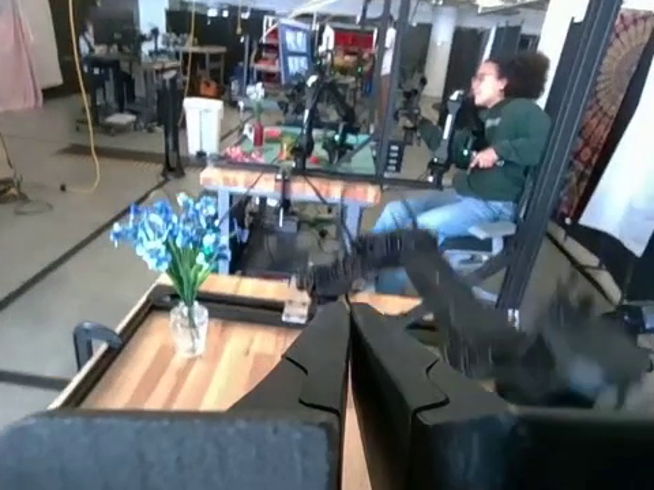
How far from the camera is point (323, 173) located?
6.579 ft

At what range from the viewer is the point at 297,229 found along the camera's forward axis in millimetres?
2992

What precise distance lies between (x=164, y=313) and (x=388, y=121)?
1.466 metres

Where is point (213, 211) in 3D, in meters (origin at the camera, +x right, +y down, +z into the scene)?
(-0.175, -0.051, 0.668)

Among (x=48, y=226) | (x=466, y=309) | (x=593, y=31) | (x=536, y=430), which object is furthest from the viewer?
(x=48, y=226)

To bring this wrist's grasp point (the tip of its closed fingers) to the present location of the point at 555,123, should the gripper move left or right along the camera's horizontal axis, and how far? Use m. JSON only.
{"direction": "right", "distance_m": 0.364}

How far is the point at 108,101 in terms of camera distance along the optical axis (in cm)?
515.2

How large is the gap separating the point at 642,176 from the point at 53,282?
3.425 meters

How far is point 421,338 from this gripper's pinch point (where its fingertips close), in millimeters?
850

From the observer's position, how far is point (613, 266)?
9.236 feet

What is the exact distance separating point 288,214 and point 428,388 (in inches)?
115.51

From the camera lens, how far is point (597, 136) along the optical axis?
10.281 feet

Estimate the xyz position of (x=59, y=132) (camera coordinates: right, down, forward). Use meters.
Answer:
(-3.169, -1.329, 5.066)

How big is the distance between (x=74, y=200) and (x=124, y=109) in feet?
6.948

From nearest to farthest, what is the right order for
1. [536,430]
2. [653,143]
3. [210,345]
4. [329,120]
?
[536,430]
[210,345]
[329,120]
[653,143]

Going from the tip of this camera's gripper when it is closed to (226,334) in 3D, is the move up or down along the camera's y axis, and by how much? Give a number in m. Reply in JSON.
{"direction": "down", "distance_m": 0.161}

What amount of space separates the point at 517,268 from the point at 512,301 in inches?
2.87

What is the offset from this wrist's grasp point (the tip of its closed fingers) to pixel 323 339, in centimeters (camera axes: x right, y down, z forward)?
(-0.7, -0.3, -2.9)

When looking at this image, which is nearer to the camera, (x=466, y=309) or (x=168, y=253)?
(x=466, y=309)

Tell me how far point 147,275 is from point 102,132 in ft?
11.627

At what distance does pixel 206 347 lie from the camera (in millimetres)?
843

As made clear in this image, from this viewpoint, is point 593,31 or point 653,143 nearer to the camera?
point 593,31

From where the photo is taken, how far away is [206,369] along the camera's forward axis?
2.586 ft

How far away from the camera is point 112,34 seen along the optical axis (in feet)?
15.982

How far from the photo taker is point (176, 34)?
4.920m

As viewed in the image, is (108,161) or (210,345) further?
(108,161)

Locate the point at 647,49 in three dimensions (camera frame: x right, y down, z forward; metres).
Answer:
(1.893, -1.156, 2.664)
